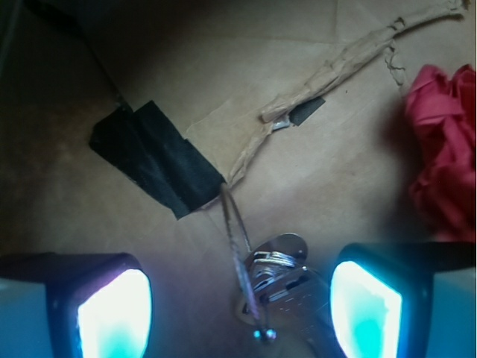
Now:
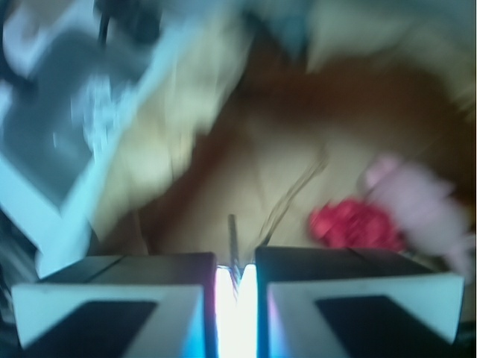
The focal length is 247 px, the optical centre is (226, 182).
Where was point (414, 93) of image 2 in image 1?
out of view
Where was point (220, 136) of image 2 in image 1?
out of view
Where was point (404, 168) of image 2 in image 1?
out of view
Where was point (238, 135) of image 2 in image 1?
out of view
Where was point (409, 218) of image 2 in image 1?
out of view
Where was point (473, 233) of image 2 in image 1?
out of view
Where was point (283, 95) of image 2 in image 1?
out of view
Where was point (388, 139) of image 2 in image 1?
out of view
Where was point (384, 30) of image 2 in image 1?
out of view
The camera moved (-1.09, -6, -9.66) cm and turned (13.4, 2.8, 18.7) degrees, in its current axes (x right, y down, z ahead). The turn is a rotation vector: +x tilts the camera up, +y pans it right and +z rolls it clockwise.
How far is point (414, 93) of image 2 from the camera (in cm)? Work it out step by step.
Match in image 1: out of view, so can't triangulate
Estimated depth ~ 14.2 cm
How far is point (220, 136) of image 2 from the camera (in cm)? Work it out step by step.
Match in image 1: out of view, so can't triangulate
Estimated depth ~ 21.0 cm
